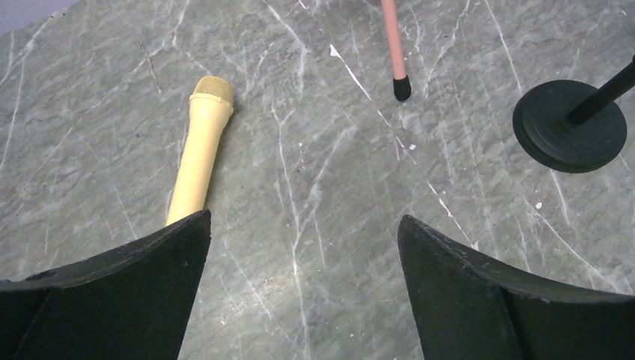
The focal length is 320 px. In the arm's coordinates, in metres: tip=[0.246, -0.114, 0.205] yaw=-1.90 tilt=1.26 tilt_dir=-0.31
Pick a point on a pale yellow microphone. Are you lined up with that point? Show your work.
Pale yellow microphone: pixel (213, 97)
Spot straight below the gripper: (323, 268)
Error right in the image: about -0.120 m
Error up in the image: about 0.176 m
Image right, in the arm's axes = (cos(yaw), sin(yaw)) = (cos(-1.90), sin(-1.90)) = (-0.323, -0.946)
Image up, in the arm's axes = (-sin(yaw), cos(yaw)) = (0.946, -0.323)
Move = error right * image right + error up * image up = -0.120 * (-0.323, -0.946) + 0.176 * (0.946, -0.323) = (0.205, 0.057) m
Goal = tip + move = (0.246, -0.114) + (0.205, 0.057) = (0.451, -0.057) m
Distance to move = sqrt(0.205^2 + 0.057^2) = 0.213 m
Lined up (within 0.02 m)? 0.213 >= 0.02, so no
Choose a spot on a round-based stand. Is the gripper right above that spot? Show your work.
Round-based stand: pixel (572, 148)
Spot straight below the gripper: (323, 268)
Error right in the image: about 0.263 m
Error up in the image: about 0.121 m
Image right, in the arm's axes = (cos(yaw), sin(yaw)) = (cos(-1.90), sin(-1.90)) = (-0.323, -0.946)
Image up, in the arm's axes = (-sin(yaw), cos(yaw)) = (0.946, -0.323)
Move = error right * image right + error up * image up = 0.263 * (-0.323, -0.946) + 0.121 * (0.946, -0.323) = (0.030, -0.288) m
Goal = tip + move = (0.246, -0.114) + (0.030, -0.288) = (0.276, -0.402) m
Distance to move = sqrt(0.030^2 + (-0.288)^2) = 0.290 m
Lined up (within 0.02 m)? 0.290 >= 0.02, so no
